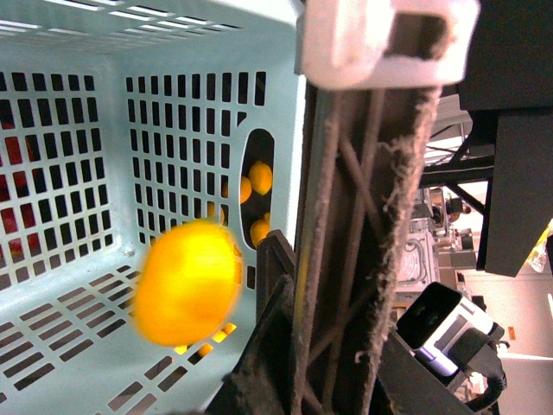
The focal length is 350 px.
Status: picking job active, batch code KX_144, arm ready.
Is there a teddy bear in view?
No, there isn't.
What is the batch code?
KX_144
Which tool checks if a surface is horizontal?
A spirit level
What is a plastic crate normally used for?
Storing and carrying goods
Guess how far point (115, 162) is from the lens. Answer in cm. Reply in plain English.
Point (115, 162) appears at a camera distance of 33.5 cm.
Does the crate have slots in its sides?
Yes, it does.
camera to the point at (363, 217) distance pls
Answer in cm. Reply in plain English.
The range from the camera to the point at (363, 217) is 6.3 cm.
